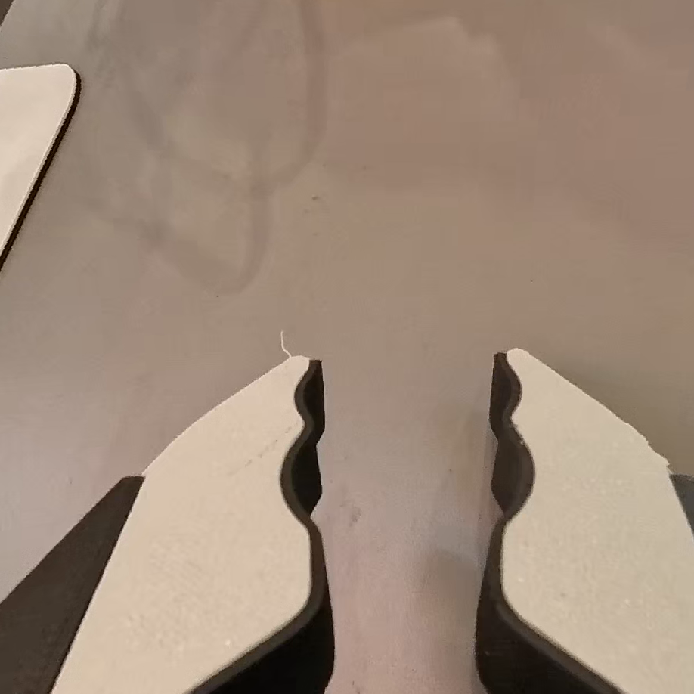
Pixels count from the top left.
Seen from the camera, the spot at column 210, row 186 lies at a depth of 256mm.
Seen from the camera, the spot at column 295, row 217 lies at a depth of 220mm.
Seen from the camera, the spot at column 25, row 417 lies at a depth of 275mm.
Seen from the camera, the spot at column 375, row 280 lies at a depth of 188mm.
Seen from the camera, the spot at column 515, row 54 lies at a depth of 188mm.
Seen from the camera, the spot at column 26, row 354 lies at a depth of 292mm.
